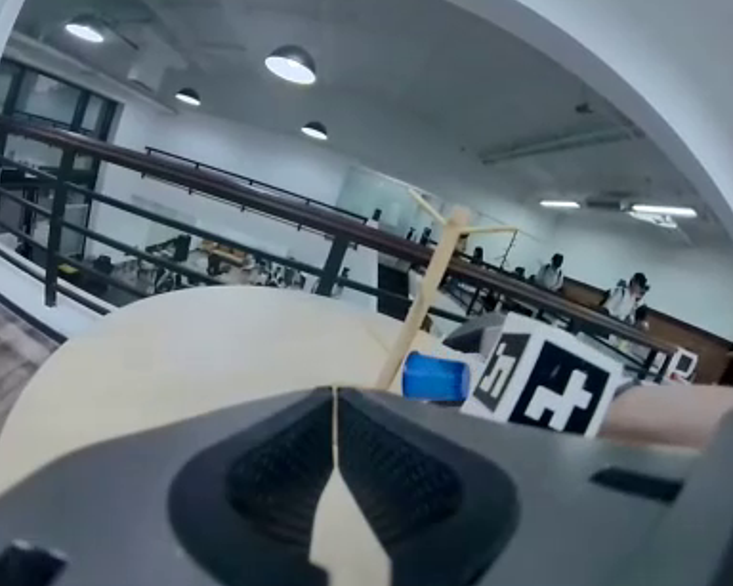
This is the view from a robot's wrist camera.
Question: Depth reading at the spot at (x=165, y=191) in mm? Digits only.
Answer: 5394

Question: Distance between the cup at pixel (x=434, y=380) and the tree at pixel (x=430, y=293) please
Answer in mm. Digits only.
Answer: 112

Question: Find which of the spot at (x=512, y=128) and the tree at pixel (x=430, y=293) lies farther from the camera.
Answer: spot at (x=512, y=128)

Question: distance camera the spot at (x=136, y=346)
Answer in mm. Digits only.
Answer: 353

Question: camera distance: the spot at (x=567, y=33) less than the cup at pixel (x=434, y=380)? Yes or no?
Answer: No

Question: Please determine whether the spot at (x=184, y=121) is closer to the camera than the spot at (x=504, y=41). Yes or no?
Answer: No

